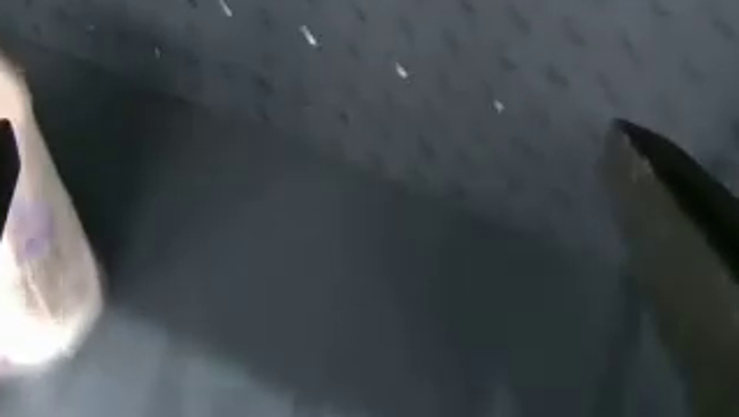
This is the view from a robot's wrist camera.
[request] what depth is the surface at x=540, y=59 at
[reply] about 38.3cm
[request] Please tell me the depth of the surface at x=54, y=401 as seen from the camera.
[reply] about 34.8cm
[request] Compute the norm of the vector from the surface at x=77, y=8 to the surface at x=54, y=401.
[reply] about 24.4cm
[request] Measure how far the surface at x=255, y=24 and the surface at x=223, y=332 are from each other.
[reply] about 17.0cm
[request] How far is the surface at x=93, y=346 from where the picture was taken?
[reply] about 36.7cm
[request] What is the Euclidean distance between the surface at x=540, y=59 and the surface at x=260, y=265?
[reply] about 17.3cm
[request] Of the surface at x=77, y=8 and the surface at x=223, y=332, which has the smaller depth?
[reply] the surface at x=223, y=332
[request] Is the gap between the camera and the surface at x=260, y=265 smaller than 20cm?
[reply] no
